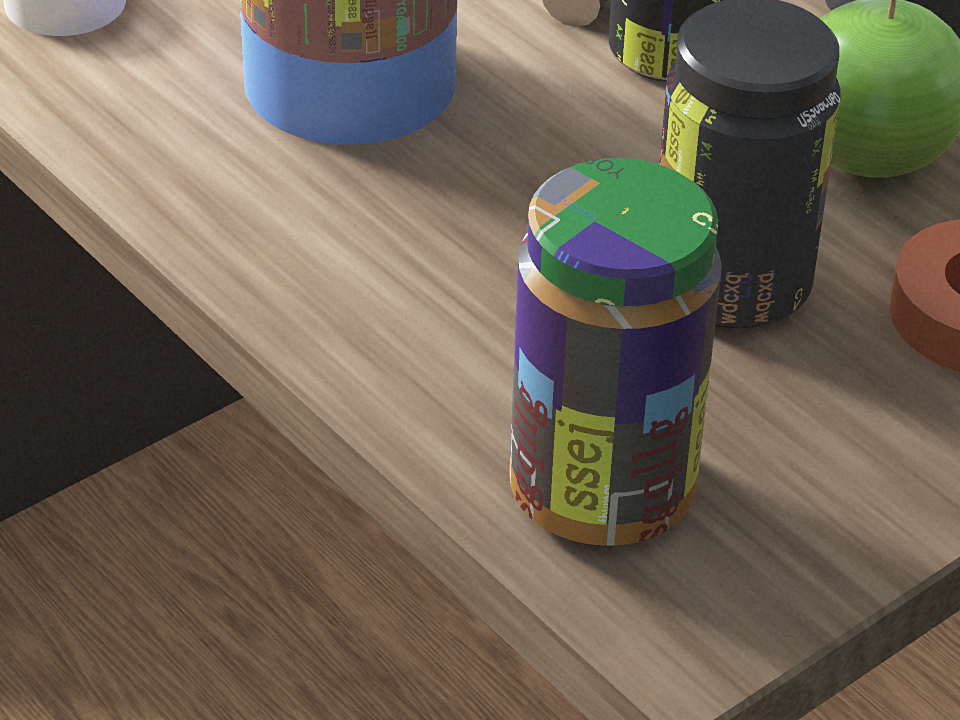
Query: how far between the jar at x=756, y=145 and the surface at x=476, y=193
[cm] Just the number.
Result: 15.5
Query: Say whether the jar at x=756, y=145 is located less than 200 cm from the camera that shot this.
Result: yep
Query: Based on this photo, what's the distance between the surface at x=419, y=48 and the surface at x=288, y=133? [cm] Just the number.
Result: 6.6
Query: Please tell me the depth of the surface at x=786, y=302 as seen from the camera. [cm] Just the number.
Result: 90.1
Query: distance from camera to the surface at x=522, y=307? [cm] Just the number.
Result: 77.6
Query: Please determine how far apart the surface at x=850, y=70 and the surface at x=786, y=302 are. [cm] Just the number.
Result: 10.0
